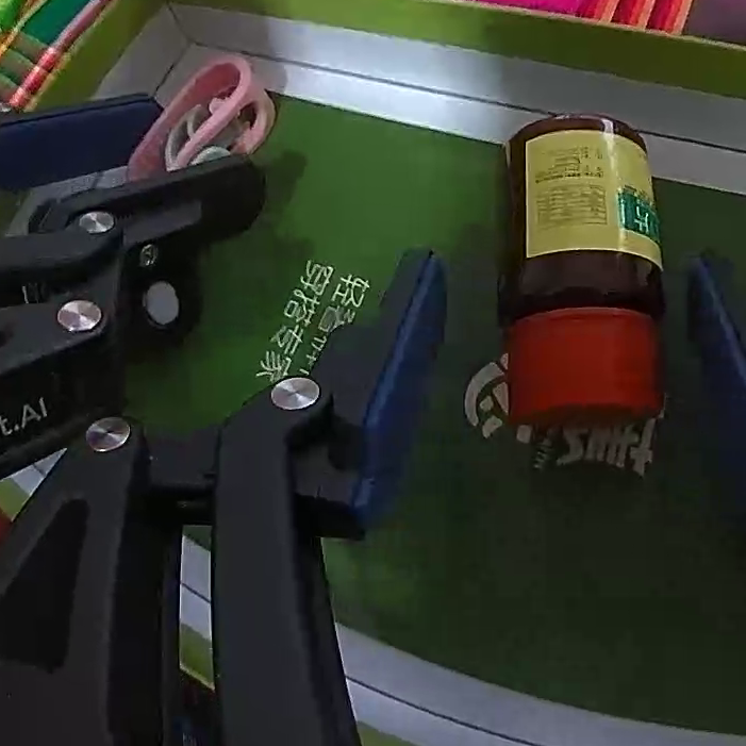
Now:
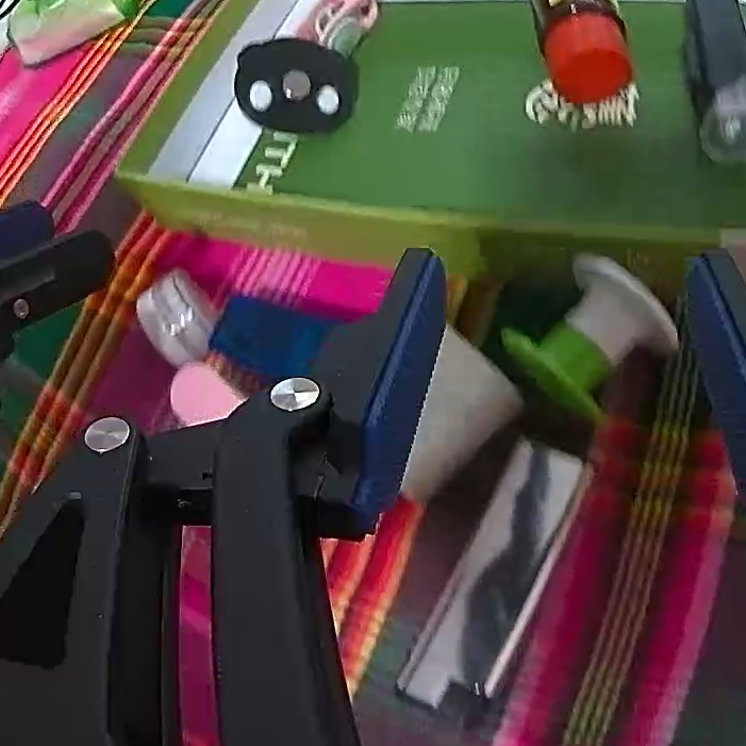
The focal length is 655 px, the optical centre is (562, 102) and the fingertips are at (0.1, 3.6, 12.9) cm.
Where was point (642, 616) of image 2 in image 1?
out of view
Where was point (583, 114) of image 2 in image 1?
[560, 441]
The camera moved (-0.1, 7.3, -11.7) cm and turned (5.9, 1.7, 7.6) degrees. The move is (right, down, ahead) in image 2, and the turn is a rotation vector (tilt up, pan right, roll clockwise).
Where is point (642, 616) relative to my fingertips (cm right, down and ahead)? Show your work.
In image 1: out of view, so can't triangulate
Depth ≈ 11.8 cm
Right of the camera ≈ 1.9 cm
Down from the camera ≈ 12.0 cm
Offset = (right, down, depth) - fingertips = (1.9, 12.0, 11.8) - (0.1, 3.6, 12.9) = (1.8, 8.4, -1.1) cm
Between the fingers? no
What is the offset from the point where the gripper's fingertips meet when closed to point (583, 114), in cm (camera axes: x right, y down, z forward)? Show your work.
In image 1: (560, 441)
Lens distortion: large, but it mostly cancels out here
Corrected for the turn = (560, 441) rotated by (-5.9, -1.7, -7.6) degrees = (592, 530)
Shift in y = 530 - 114 = 416 px
Pixels from centre = 530 - 102 = 428 px
Depth = (focal length * move down - pixels from centre * move ahead) / shift = (655 * 7.3 - 428 * (-11.7)) / 416 = (4781.5 - (-5007.6)) / 416 = 9789.1 / 416 = 23.5 cm
Right of the camera = (x - centre x) * depth / focal length = (583 - 562) * 23.5 / 655 = 0.8 cm
Down from the camera = (y - centre y) * depth / focal length = (114 - 102) * 23.5 / 655 = 0.4 cm
Offset = (right, down, depth) - fingertips = (0.8, 0.4, 23.5) - (0.1, 3.6, 12.9) = (0.7, -3.2, 10.6) cm
Between the fingers? no
